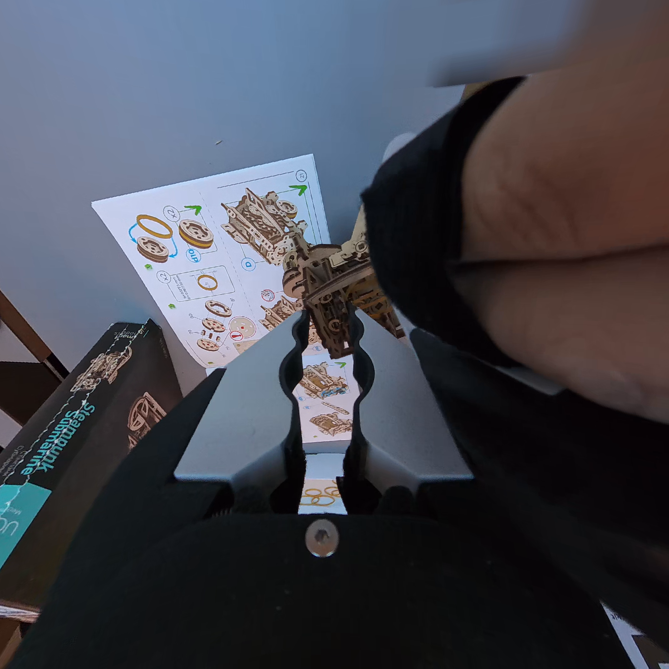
how far between point (43,480) and point (538,497)
(Unit: centimetres) Roughly is fine. -> Approx. 21 centimeters.
I need to know which is nearer the camera, point (198,206) or point (265,104). -> Point (265,104).
If I'm looking through this camera, how far away is point (255,252)? (Unit: centimetres) Roughly is fine. -> Approx. 20 centimeters.
What's the length of the vector from point (198,206) to point (265,104)? (Unit: centimetres) Roughly is fine. -> Approx. 7 centimeters.
Is the separation between point (95,233) and the camera under 9 centimeters? -> No.
Which lies at the greater depth: point (538,497) or point (43,480)? -> Point (43,480).
What is the distance between the camera and point (163,589)? (Unit: centimetres) Roughly is fine. -> Approx. 4 centimeters.
